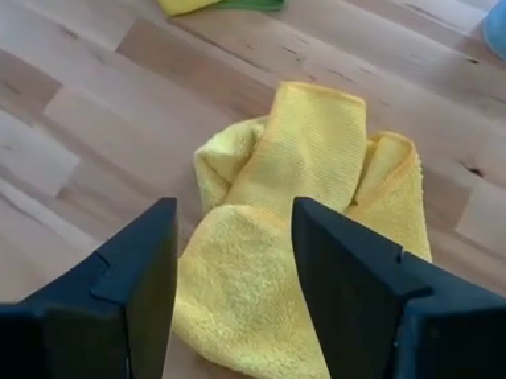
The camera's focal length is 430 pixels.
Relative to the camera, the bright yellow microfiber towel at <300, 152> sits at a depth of 28.8 centimetres.
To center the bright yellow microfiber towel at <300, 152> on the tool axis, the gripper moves 5.6 centimetres right and 5.2 centimetres down.
